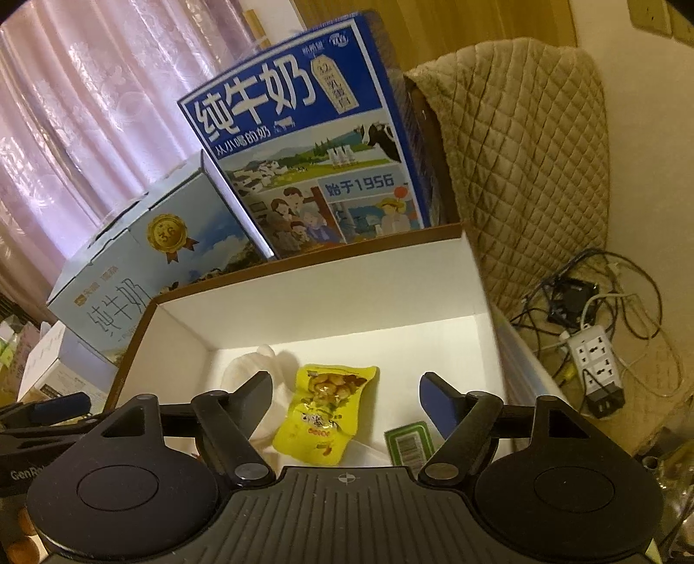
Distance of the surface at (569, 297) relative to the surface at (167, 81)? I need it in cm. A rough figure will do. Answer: 141 cm
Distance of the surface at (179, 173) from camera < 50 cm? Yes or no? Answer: Yes
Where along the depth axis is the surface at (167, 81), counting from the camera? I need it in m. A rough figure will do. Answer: 0.84 m
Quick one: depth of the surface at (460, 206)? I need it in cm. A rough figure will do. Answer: 45 cm
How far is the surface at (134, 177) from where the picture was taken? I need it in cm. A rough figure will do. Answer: 104 cm
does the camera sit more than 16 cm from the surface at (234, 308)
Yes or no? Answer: Yes
